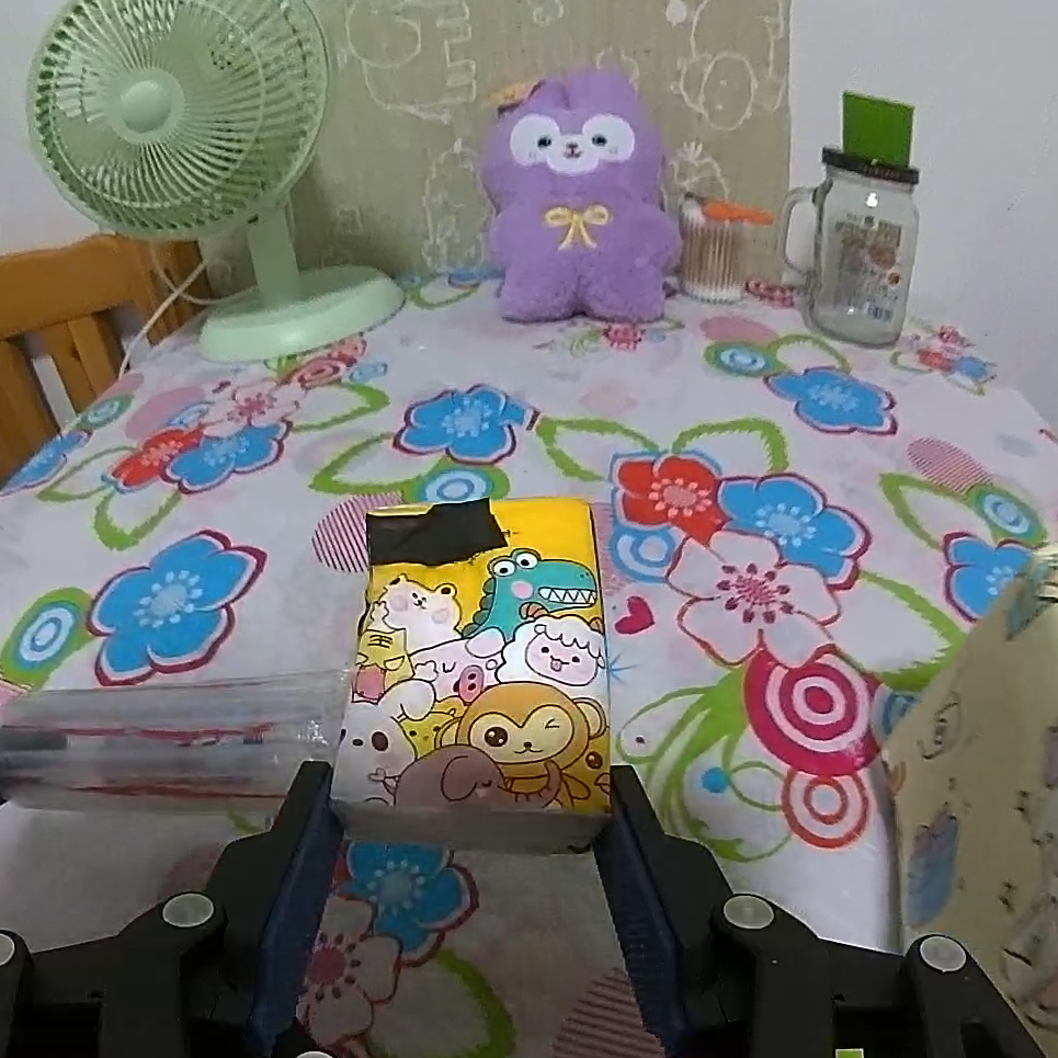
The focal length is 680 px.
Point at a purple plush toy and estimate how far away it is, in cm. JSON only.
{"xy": [583, 234], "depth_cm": 40.3}
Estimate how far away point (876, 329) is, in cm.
38.1
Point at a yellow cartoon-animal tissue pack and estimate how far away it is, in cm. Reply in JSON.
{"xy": [474, 739], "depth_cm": 11.4}
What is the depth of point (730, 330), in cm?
41.9
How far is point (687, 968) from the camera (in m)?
0.070
